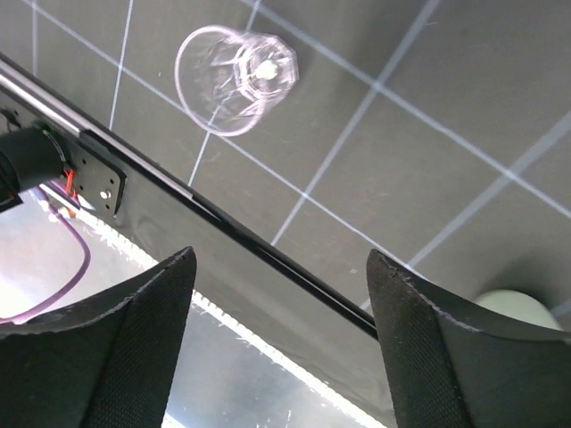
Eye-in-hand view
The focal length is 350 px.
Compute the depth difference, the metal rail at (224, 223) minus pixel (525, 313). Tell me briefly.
The metal rail at (224, 223) is farther from the camera than pixel (525, 313) by 12.0 centimetres.
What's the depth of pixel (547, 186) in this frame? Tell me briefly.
Pixel (547, 186) appears at a camera distance of 23.0 centimetres.
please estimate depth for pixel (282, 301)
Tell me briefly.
From where the picture was taken, pixel (282, 301) is about 37.7 centimetres away.
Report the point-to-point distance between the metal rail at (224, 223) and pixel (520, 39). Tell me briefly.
The segment joining the metal rail at (224, 223) and pixel (520, 39) has a length of 28.3 centimetres.
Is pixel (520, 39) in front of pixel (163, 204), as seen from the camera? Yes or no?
yes
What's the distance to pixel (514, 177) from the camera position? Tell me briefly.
From where the picture was taken, pixel (514, 177) is about 23.5 centimetres away.
